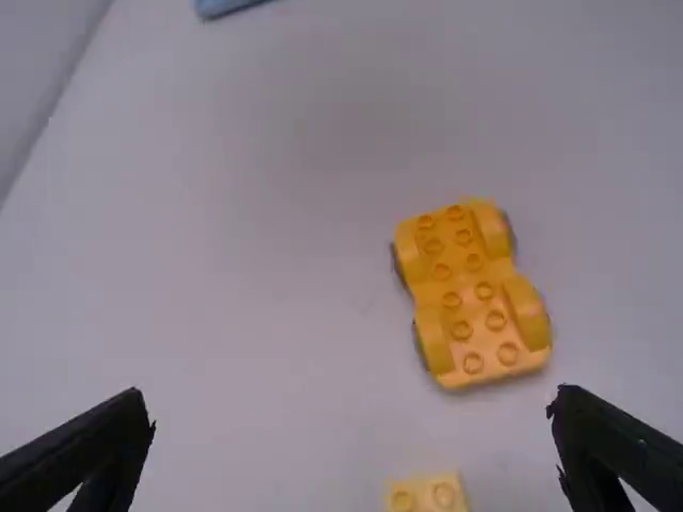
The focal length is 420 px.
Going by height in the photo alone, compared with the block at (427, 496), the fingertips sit higher.
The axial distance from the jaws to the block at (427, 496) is 1.5 inches.
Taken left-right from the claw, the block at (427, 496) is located 1.2 inches to the right.
